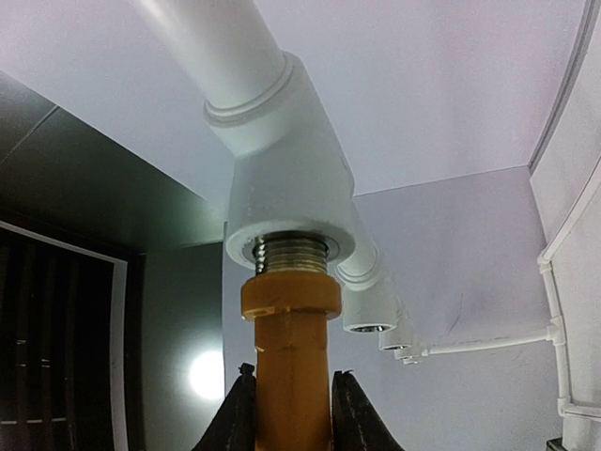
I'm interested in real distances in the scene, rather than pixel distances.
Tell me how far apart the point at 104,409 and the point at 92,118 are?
1.58 meters

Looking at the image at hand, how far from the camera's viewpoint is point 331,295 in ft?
0.27

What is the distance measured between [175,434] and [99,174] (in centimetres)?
126.4

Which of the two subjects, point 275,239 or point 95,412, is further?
point 95,412

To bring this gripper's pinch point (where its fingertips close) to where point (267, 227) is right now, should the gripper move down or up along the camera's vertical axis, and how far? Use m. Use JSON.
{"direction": "up", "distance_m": 0.051}

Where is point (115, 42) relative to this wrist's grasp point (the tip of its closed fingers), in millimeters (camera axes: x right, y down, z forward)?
(-269, -327, 288)

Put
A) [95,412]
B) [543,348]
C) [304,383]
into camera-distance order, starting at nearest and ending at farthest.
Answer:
[304,383] → [543,348] → [95,412]

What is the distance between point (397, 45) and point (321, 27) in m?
0.12

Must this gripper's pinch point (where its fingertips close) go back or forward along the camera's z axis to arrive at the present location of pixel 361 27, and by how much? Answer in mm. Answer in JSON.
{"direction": "forward", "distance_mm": 302}

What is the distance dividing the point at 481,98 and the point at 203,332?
4.534 ft

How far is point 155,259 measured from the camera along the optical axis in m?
1.63

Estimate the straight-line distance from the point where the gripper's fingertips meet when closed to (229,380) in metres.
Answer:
0.92

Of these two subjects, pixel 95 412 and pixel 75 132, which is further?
pixel 95 412

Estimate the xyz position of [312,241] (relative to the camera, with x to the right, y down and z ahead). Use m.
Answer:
(0.005, 0.004, 0.088)

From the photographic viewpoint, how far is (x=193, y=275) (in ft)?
4.92

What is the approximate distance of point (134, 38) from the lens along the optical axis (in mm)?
381

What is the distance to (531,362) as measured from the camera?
24.50 inches

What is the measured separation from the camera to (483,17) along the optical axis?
1.141 ft

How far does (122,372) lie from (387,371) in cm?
146.5

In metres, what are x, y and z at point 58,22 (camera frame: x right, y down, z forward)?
(-0.340, -0.295, 0.316)

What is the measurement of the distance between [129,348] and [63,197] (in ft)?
3.08

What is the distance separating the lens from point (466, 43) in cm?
40.0

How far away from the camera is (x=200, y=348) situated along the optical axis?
1380 mm

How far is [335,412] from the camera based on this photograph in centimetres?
7.2

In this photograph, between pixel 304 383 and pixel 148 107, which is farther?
pixel 148 107

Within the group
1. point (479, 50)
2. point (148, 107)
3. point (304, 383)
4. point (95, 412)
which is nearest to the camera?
point (304, 383)

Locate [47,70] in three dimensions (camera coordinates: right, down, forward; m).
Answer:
(-0.422, -0.266, 0.399)
